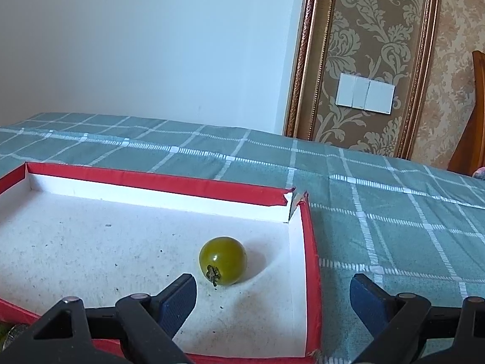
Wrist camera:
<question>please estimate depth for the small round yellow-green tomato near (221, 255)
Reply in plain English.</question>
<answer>Seen from the camera, the small round yellow-green tomato near (221, 255) lies at a depth of 20.9cm.</answer>
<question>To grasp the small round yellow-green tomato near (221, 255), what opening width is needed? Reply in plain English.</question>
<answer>The small round yellow-green tomato near (221, 255) is approximately 3.3cm in width.</answer>
